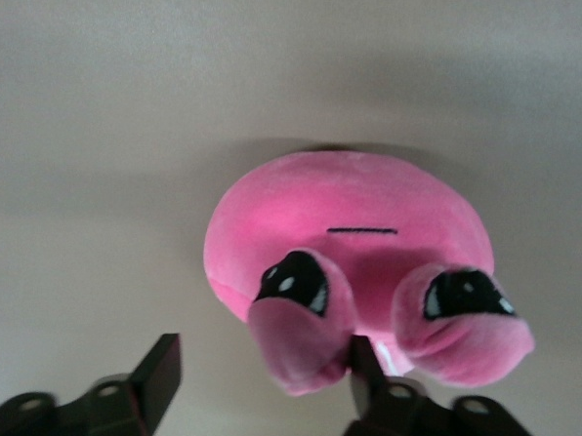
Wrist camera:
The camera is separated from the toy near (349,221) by 17.6 centimetres.
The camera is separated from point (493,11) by 24.6 centimetres.
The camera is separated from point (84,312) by 36.1 centimetres.
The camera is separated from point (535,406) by 38.4 centimetres.
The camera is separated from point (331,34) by 25.5 centimetres.
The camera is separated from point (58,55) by 26.8 centimetres.
